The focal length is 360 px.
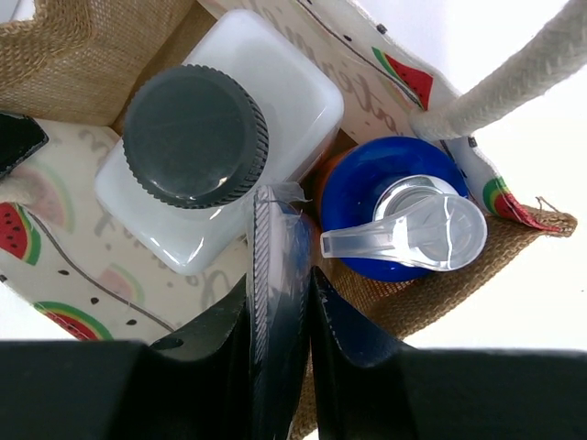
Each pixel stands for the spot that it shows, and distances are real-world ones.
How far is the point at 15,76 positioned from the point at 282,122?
110 mm

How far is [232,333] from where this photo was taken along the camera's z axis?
0.268ft

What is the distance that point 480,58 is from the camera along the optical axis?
248 mm

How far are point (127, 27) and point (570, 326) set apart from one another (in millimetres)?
353

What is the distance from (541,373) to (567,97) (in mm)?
293

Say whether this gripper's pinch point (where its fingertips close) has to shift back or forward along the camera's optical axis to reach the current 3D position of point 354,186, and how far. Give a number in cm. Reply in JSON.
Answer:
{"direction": "back", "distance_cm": 1.8}

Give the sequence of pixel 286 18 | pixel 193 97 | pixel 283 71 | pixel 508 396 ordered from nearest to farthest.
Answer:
pixel 508 396 → pixel 193 97 → pixel 283 71 → pixel 286 18

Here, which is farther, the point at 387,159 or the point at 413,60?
the point at 387,159

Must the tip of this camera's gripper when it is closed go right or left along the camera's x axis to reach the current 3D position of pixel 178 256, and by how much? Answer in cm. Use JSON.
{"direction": "left", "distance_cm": 3.2}

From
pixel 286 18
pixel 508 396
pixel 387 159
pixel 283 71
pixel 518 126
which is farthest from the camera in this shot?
pixel 518 126

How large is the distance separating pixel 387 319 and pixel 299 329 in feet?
0.135

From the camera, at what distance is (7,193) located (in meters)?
0.145

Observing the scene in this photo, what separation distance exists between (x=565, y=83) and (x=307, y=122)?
0.245 metres

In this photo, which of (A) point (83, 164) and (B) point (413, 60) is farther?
(A) point (83, 164)

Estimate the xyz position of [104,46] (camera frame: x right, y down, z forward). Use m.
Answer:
(-0.082, -0.077, 0.154)

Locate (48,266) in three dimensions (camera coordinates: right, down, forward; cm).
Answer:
(-10.4, 1.8, 15.1)

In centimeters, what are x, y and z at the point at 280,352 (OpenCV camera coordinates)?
(-0.4, 3.5, 9.6)

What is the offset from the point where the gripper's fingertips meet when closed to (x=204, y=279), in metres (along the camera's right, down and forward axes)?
(-0.046, 0.011, 0.050)

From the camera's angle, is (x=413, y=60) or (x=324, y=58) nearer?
(x=413, y=60)

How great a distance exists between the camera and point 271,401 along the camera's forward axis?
0.091 meters

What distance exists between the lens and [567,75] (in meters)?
0.067

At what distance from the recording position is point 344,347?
71 millimetres

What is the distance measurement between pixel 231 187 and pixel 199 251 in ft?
0.107

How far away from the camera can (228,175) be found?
0.086 meters

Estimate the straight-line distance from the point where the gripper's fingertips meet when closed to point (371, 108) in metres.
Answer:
0.093

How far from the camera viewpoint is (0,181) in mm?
143

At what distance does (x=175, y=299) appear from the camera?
0.579ft
